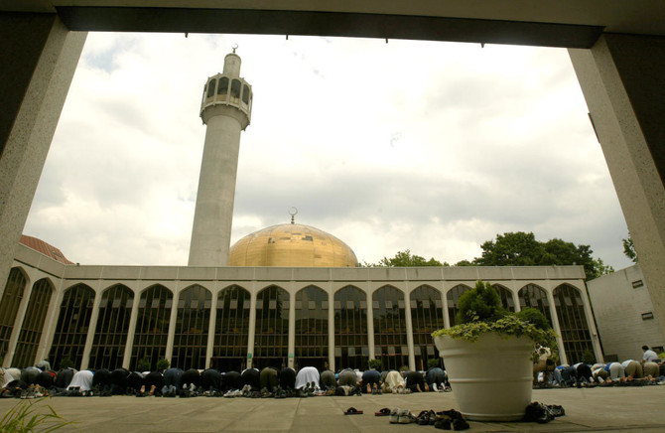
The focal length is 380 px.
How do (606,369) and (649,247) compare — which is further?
(606,369)

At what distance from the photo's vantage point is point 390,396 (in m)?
11.7

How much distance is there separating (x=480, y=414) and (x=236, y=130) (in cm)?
3444

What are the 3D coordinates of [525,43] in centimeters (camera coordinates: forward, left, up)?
(397, -202, 181)

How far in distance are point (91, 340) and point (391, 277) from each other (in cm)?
2523

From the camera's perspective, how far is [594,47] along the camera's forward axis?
3896 millimetres

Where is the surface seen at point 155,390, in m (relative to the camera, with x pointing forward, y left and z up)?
(13.59, 6.35, -6.24)

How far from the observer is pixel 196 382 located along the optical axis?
546 inches

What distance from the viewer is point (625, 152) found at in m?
3.53

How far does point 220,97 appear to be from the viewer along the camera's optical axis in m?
35.3

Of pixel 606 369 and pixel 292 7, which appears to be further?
pixel 606 369

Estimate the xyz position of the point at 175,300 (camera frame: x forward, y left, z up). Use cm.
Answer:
(3181, 1320, -704)

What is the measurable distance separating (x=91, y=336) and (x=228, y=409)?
29.7 meters

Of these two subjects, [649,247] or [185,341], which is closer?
[649,247]

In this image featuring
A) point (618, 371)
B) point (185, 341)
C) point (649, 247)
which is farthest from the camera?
point (185, 341)

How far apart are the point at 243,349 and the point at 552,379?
22.6m

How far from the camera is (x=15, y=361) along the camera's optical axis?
26641mm

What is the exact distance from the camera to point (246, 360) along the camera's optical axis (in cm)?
3055

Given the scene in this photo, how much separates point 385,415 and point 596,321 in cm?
4051

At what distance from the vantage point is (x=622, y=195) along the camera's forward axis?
11.9 ft

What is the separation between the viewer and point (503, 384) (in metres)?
4.49

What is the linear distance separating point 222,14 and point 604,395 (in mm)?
10954

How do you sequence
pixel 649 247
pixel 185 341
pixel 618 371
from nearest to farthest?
pixel 649 247
pixel 618 371
pixel 185 341
